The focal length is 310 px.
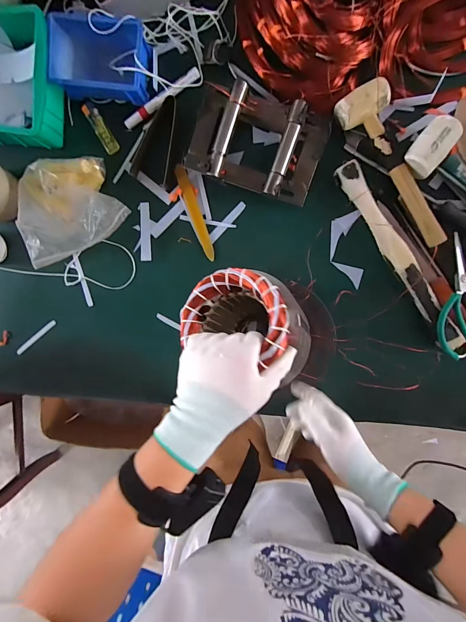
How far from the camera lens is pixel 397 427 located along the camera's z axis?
1268 millimetres

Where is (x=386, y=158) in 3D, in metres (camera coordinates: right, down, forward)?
(0.230, -0.227, 0.459)

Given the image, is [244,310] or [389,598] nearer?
[389,598]

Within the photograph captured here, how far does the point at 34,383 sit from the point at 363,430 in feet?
4.037

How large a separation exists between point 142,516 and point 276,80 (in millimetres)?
596

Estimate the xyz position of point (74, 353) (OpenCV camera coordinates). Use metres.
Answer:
(-0.293, 0.079, 0.568)

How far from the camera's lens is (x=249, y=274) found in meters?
0.356

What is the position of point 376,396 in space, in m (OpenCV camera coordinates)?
(0.251, 0.151, 0.540)

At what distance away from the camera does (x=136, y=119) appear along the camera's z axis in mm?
503

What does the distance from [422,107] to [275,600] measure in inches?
25.01

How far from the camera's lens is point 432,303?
18.30 inches

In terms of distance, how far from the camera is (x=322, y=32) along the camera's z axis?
44.4 cm

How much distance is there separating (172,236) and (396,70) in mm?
422

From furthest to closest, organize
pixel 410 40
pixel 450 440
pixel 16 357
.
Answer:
pixel 450 440 > pixel 16 357 > pixel 410 40

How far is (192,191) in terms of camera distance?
51.7 centimetres

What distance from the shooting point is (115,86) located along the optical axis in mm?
465

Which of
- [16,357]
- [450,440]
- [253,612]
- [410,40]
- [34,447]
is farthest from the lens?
[34,447]

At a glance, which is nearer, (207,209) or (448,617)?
(448,617)

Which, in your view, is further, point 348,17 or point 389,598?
point 348,17

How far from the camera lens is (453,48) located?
46.4 cm

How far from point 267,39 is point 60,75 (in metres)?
0.320

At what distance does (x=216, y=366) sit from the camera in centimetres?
30.3

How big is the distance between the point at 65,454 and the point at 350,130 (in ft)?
5.745
